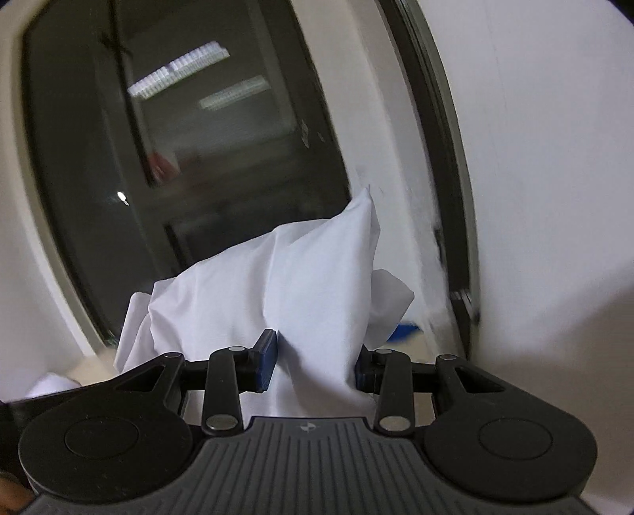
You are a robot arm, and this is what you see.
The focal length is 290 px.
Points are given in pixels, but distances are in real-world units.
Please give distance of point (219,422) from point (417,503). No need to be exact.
4 cm.
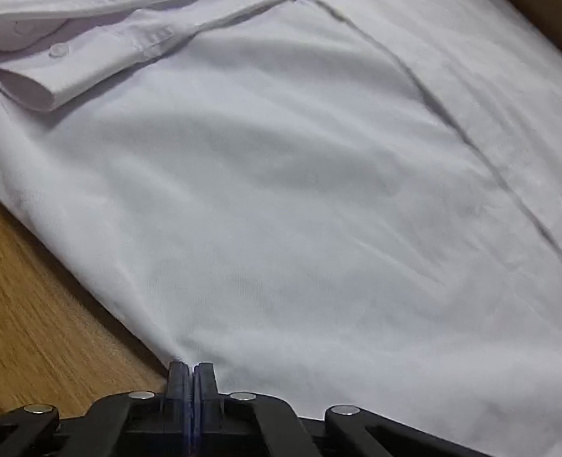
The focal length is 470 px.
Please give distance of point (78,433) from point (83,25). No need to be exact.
24 cm.
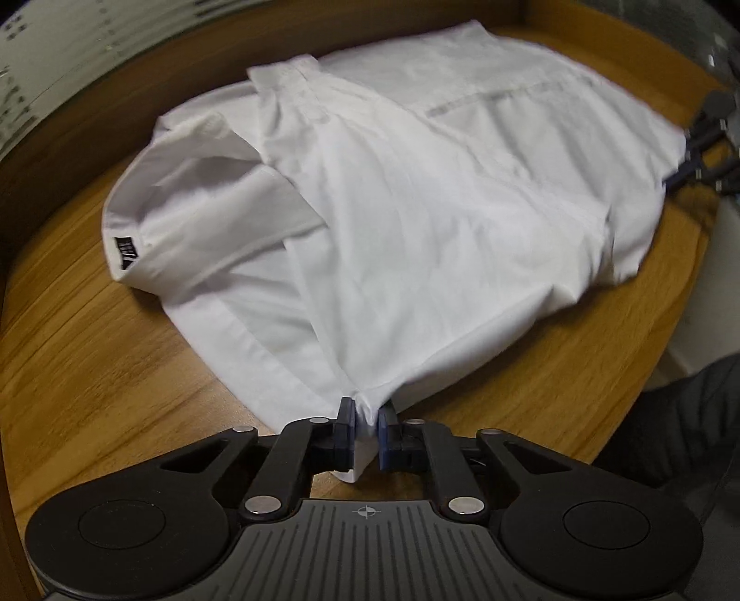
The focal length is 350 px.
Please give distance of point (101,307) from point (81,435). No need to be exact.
12 cm.
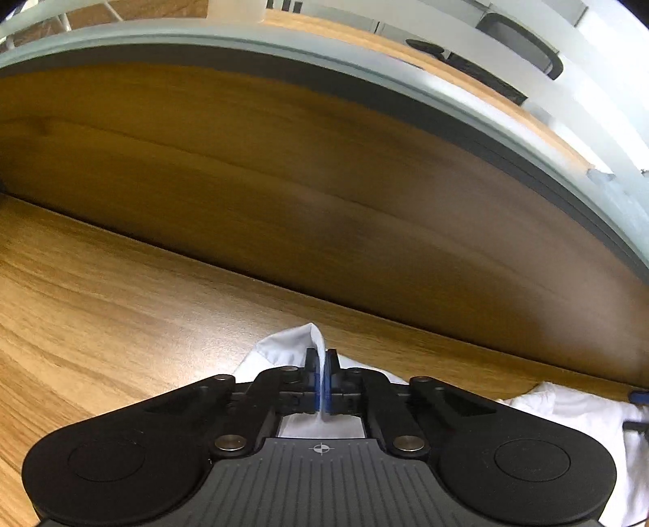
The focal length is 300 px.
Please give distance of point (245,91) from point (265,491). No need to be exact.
13 cm.
